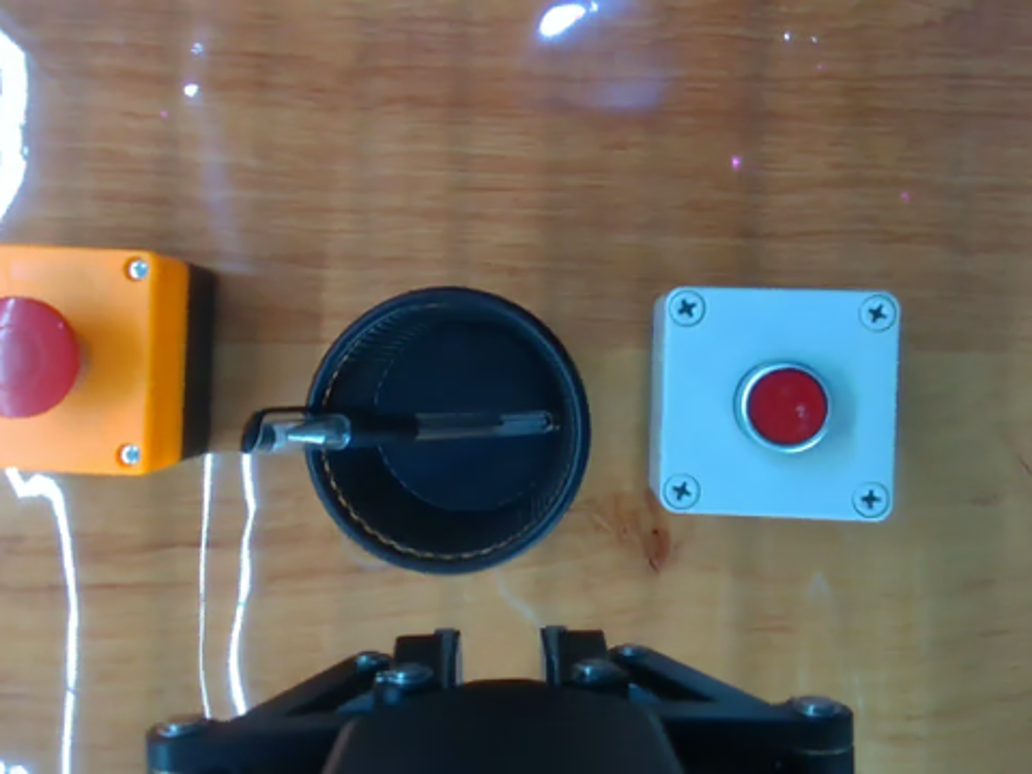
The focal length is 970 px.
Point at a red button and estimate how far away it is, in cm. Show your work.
Location: (18, 340)
Endpoints: (17, 297), (17, 416)
Size in pixels = 416 - 297 = 119 px
True size ≈ 3.8 cm
Depth = focal length * true size / size in pixels = 970 * 3.8 / 119 = 31.0 cm
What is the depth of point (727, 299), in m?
0.312
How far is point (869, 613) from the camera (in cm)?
39.7
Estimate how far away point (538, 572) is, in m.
0.399
